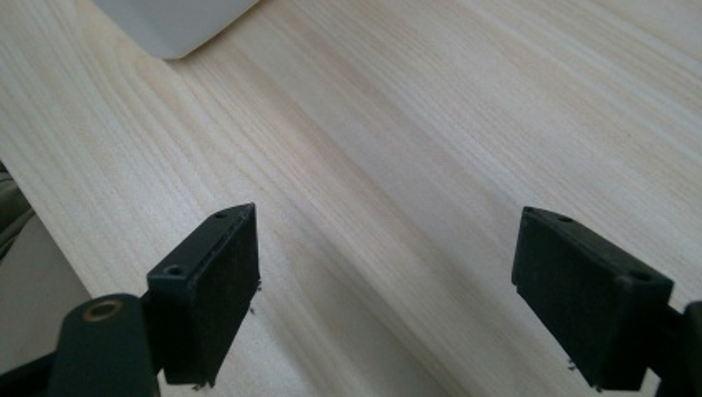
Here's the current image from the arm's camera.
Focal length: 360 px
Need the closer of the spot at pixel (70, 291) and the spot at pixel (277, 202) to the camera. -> the spot at pixel (277, 202)
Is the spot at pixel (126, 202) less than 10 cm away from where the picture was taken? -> nope
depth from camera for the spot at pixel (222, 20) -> 14.9 cm
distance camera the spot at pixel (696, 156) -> 13.1 cm
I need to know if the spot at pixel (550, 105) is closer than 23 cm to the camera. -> yep
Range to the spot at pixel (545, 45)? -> 14.6 cm
